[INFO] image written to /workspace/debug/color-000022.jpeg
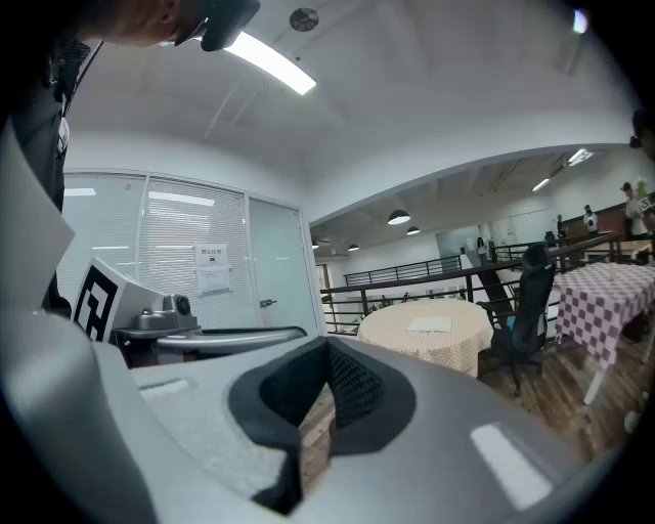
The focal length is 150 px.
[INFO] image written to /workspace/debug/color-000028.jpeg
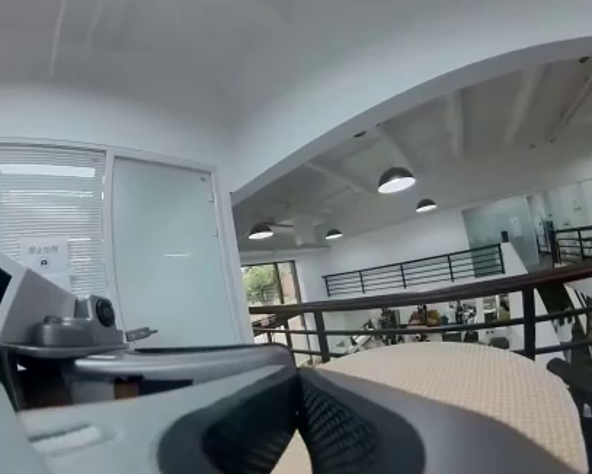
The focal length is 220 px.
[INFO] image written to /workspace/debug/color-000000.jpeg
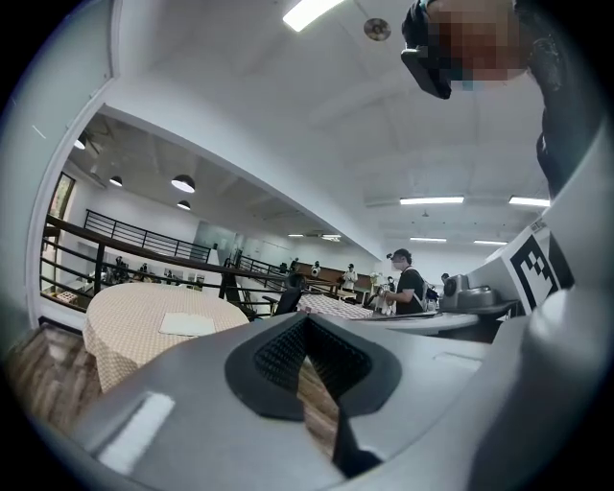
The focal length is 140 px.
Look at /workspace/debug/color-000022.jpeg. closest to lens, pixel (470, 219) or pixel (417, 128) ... pixel (417, 128)
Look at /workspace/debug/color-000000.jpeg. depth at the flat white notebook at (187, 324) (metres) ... 0.60
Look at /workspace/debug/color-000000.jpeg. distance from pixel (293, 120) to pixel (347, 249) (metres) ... 6.15
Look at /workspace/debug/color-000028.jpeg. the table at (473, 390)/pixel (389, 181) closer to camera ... table at (473, 390)
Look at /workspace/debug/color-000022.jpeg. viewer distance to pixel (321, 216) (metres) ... 2.57
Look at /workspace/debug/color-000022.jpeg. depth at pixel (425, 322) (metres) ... 0.98
